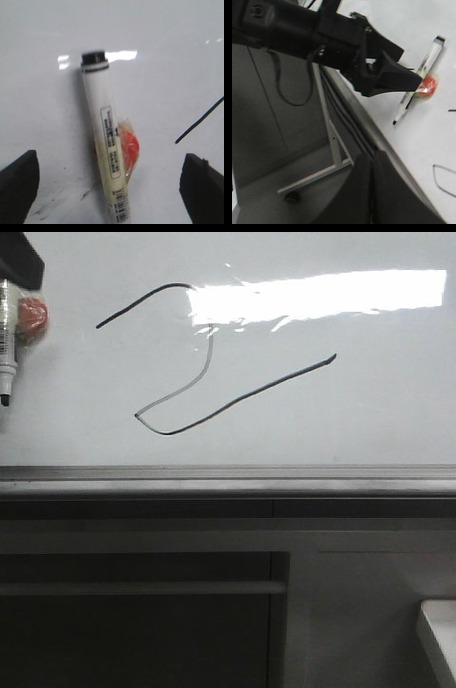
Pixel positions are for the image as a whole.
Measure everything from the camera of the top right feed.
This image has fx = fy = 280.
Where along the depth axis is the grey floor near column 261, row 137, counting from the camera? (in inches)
Maybe 54 in.
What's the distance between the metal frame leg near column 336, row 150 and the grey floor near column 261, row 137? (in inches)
Estimated: 14 in.
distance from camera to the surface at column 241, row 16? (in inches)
It's roughly 11 in from the lens.
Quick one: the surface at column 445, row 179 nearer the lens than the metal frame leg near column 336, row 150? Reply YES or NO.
YES
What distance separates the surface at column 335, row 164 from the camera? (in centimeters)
Somewhere near 139 cm.
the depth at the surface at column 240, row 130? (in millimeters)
It's roughly 1286 mm from the lens.
